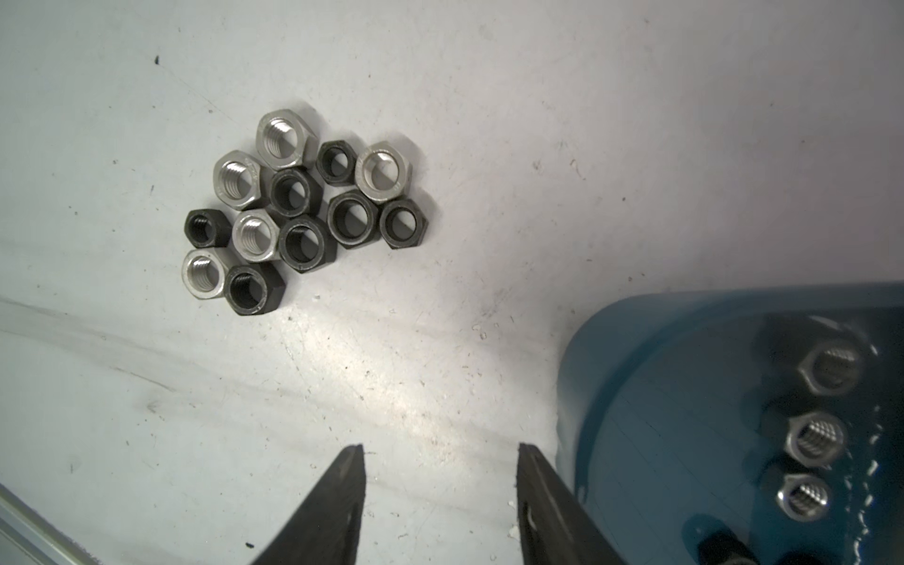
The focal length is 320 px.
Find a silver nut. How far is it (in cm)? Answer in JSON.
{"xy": [237, 169], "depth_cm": 15.4}
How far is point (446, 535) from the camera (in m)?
0.168
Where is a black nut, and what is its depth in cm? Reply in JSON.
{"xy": [255, 285], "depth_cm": 16.2}
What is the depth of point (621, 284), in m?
0.148
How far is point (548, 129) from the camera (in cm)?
14.4
